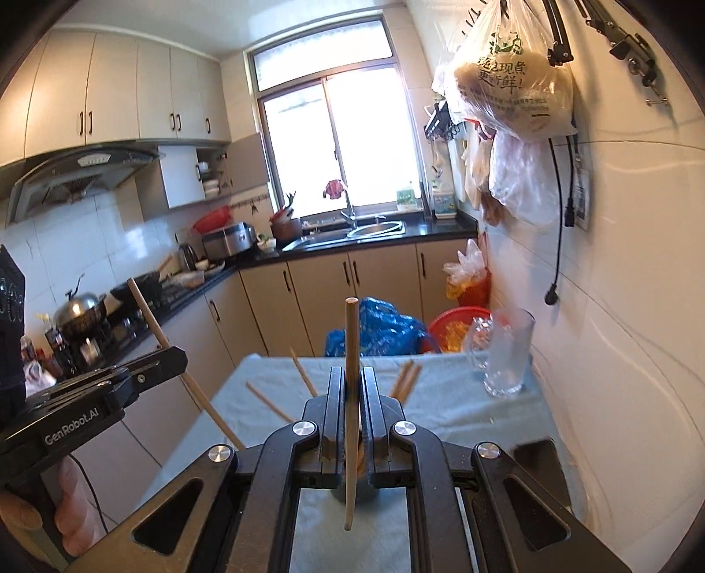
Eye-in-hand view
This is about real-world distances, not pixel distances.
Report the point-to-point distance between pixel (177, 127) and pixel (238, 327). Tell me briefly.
Estimated: 136.6 centimetres.
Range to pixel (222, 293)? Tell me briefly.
Roughly 145.6 centimetres.
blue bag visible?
Yep.
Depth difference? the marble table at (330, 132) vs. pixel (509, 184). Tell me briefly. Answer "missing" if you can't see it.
missing
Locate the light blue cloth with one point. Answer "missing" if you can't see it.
(440, 396)
